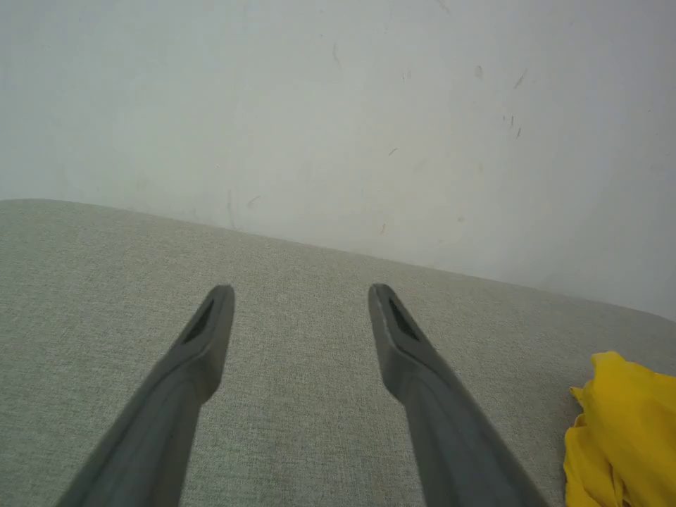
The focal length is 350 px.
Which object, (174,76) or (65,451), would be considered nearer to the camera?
(65,451)

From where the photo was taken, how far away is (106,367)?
21.0 cm

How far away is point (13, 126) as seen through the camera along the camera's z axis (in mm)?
474

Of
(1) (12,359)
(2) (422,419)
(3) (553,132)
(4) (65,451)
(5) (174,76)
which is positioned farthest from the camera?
(3) (553,132)

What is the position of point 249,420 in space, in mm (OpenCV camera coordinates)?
(-53, 100, 205)

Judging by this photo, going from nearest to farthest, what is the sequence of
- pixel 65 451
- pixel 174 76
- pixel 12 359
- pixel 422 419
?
pixel 422 419 → pixel 65 451 → pixel 12 359 → pixel 174 76

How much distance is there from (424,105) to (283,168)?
9.11 inches

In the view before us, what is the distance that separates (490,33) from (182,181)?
1.639ft

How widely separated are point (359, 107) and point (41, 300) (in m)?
0.443

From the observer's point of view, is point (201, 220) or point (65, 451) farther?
point (201, 220)

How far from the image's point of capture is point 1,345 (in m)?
0.205

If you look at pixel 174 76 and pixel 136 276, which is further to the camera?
pixel 174 76

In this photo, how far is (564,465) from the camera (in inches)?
9.45

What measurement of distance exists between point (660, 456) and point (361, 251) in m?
0.469

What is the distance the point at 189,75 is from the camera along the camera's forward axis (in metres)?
0.465

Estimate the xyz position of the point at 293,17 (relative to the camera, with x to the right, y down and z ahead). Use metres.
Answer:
(-0.059, -0.311, 0.442)

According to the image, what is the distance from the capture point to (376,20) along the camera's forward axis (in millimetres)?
452

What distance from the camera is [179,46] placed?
44.6 cm

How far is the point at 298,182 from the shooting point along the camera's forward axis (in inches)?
21.93

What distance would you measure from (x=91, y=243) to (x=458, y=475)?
1.252 ft

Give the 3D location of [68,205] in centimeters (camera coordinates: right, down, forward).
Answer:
(-34.1, -6.1, 40.9)

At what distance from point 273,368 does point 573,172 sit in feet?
1.935

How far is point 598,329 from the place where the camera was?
442mm
